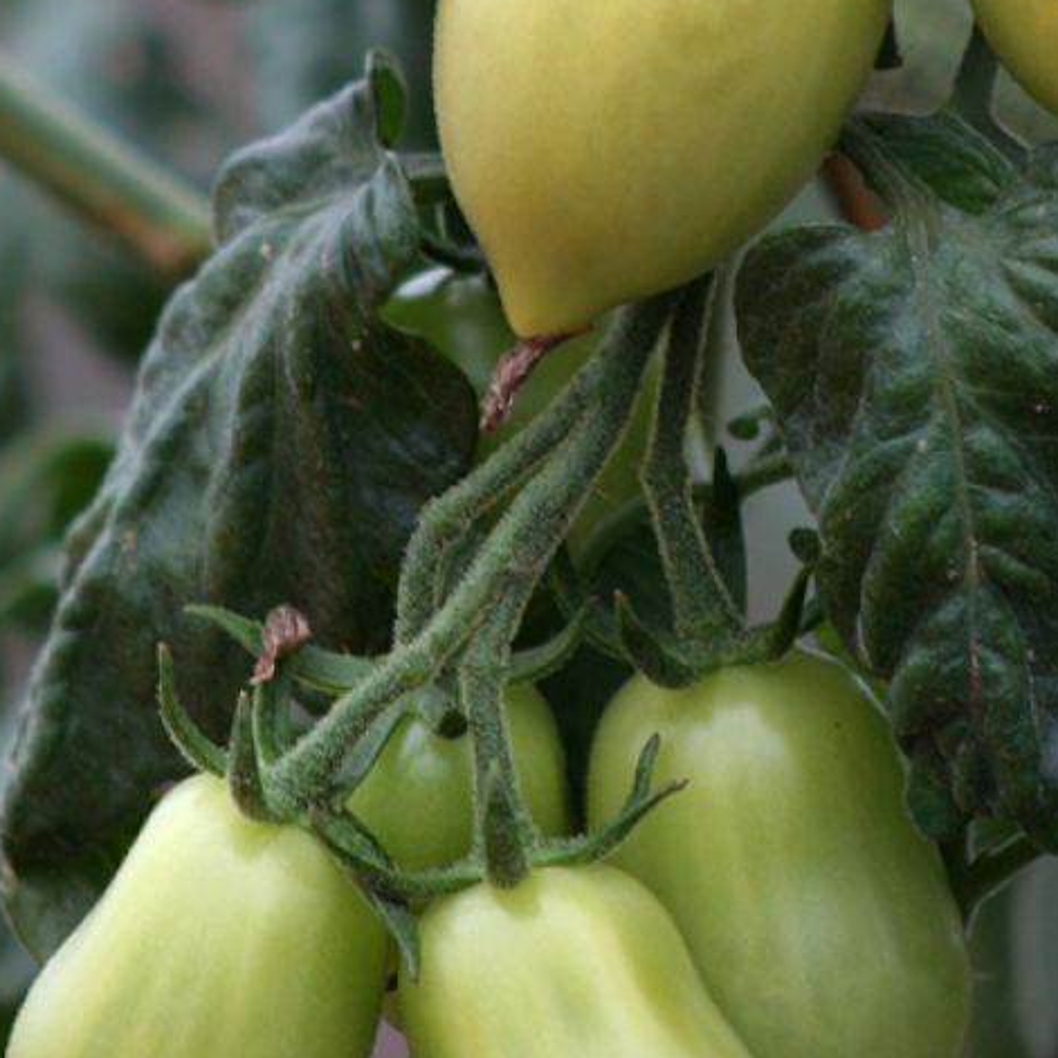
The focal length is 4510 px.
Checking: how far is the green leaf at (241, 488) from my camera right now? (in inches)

approx. 18.6 in

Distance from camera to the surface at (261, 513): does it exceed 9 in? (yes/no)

yes

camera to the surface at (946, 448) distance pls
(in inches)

approx. 17.1 in

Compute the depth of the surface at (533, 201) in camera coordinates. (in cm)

approx. 42.7 cm

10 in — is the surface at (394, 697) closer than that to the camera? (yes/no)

no

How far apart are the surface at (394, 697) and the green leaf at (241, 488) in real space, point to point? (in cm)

approx. 4.8 cm

